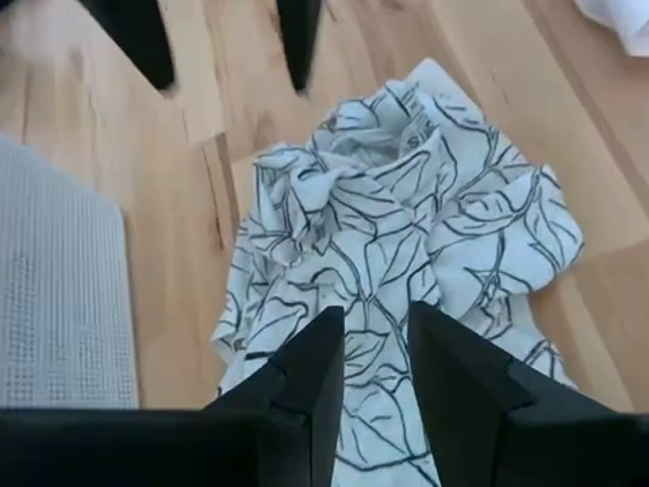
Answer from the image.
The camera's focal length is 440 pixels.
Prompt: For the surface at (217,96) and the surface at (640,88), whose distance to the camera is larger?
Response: The surface at (217,96).

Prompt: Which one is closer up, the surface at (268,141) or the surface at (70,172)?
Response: The surface at (268,141).

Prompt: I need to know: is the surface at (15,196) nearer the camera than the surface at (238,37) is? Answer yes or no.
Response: Yes.

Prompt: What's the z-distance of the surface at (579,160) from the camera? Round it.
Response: 0.23 meters.

